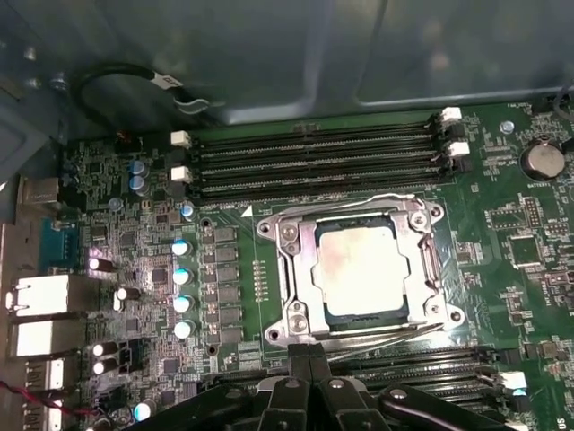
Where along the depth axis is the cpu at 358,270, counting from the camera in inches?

Measured from the camera, the cpu at 358,270 is 7.1 in away.

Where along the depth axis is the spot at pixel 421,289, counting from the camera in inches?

Measured from the camera, the spot at pixel 421,289 is 7.1 in away.

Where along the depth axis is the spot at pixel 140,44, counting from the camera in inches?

Measured from the camera, the spot at pixel 140,44 is 5.7 in away.

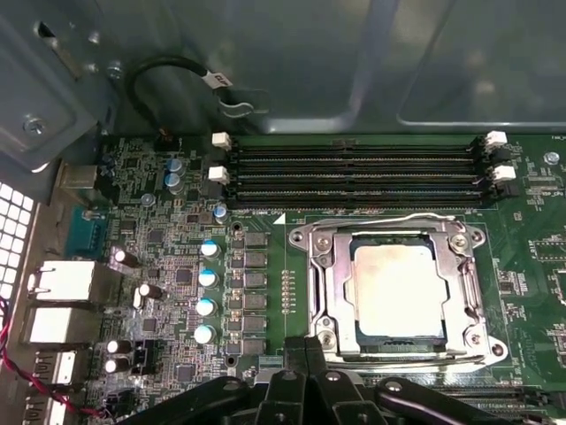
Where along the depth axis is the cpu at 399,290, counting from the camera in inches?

Measured from the camera, the cpu at 399,290 is 6.6 in away.

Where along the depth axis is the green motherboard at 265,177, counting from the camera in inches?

Measured from the camera, the green motherboard at 265,177 is 7.7 in away.

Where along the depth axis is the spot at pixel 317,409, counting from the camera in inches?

Measured from the camera, the spot at pixel 317,409 is 4.1 in away.

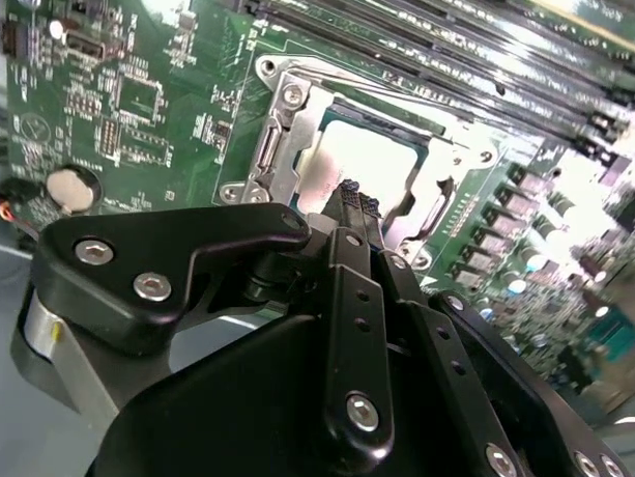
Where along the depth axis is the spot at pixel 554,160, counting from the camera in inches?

Measured from the camera, the spot at pixel 554,160 is 6.6 in away.

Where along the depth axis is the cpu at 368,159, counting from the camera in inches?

Measured from the camera, the cpu at 368,159 is 6.4 in away.

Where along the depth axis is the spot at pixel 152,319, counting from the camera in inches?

Measured from the camera, the spot at pixel 152,319 is 2.6 in away.

